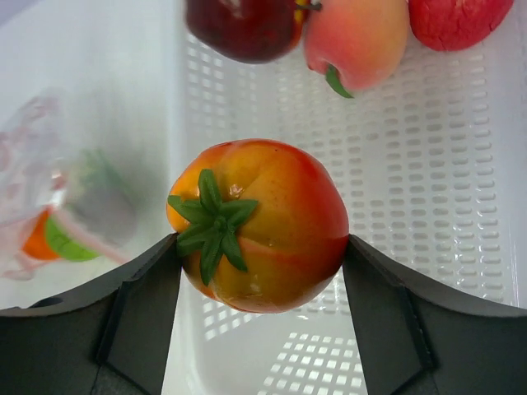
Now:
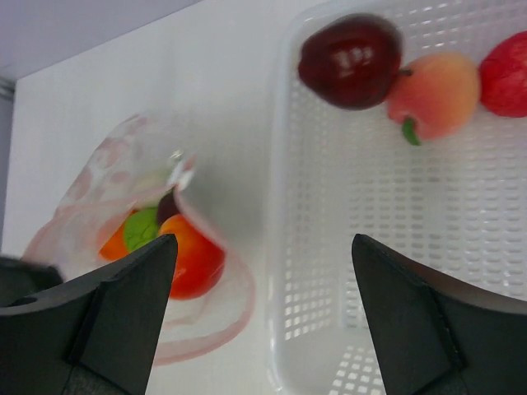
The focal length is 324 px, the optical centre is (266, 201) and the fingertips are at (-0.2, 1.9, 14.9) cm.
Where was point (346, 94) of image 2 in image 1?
[241, 43]
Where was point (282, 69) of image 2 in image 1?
[169, 20]
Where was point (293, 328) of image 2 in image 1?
[218, 325]
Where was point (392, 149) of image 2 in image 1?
[325, 105]
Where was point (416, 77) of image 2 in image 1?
[326, 12]
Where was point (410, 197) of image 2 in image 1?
[347, 159]
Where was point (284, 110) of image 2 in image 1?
[176, 73]
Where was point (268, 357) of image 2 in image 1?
[187, 361]
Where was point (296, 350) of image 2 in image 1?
[221, 348]
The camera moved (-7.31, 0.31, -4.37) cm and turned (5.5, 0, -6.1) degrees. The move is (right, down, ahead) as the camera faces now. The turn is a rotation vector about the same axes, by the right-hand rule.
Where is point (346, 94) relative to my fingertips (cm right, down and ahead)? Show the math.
In image 1: (241, 43)
Lens distortion: small
With the camera's turn undone = (241, 43) rotated by (-5.5, 0, 6.1) degrees = (257, 78)
Parallax in x = 257 - 346 = -89 px
Pixels from centre = 257 - 266 = -9 px
Depth = (focal length * move right - pixels from centre * move ahead) / parallax = (324 * (-7.31) - (-9) * (-4.37)) / (-89) = (-2368.44 - 39.33) / (-89) = -2407.77 / (-89) = 27.1 cm
Right of the camera = (x - centre x) * depth / focal length = (346 - 266) * 27.1 / 324 = 6.7 cm
Down from the camera = (y - centre y) * depth / focal length = (94 - 201) * 27.1 / 324 = -8.9 cm
Offset = (right, down, depth) - fingertips = (6.7, -8.9, 27.1) - (-0.2, 1.9, 14.9) = (6.9, -10.8, 12.2) cm
Is that point where the fingertips would close? no
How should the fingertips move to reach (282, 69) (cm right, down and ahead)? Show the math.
In image 1: (169, 20)
Lens distortion: small
With the camera's turn undone = (169, 20) rotated by (-5.5, 0, 6.1) degrees = (191, 50)
Parallax in x = 191 - 282 = -91 px
Pixels from centre = 191 - 266 = -75 px
Depth = (focal length * move right - pixels from centre * move ahead) / parallax = (324 * (-7.31) - (-75) * (-4.37)) / (-91) = (-2368.44 - 327.75) / (-91) = -2696.19 / (-91) = 29.6 cm
Right of the camera = (x - centre x) * depth / focal length = (282 - 266) * 29.6 / 324 = 1.5 cm
Down from the camera = (y - centre y) * depth / focal length = (69 - 201) * 29.6 / 324 = -12.1 cm
Offset = (right, down, depth) - fingertips = (1.5, -12.1, 29.6) - (-0.2, 1.9, 14.9) = (1.7, -14.0, 14.7) cm
Is that point where the fingertips would close? no
